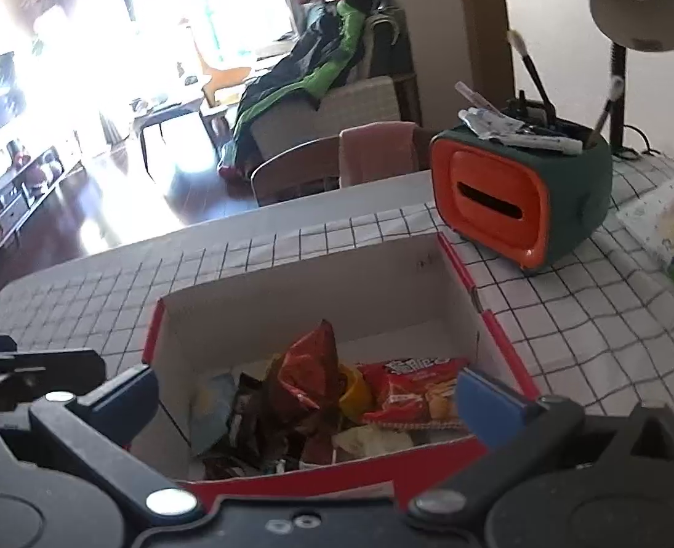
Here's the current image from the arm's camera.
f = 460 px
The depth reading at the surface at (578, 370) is 0.4 meters.
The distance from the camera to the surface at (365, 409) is 0.4 meters.
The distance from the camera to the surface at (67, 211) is 3.4 meters.
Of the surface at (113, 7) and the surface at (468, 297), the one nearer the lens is the surface at (468, 297).
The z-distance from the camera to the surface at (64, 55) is 3.7 meters.
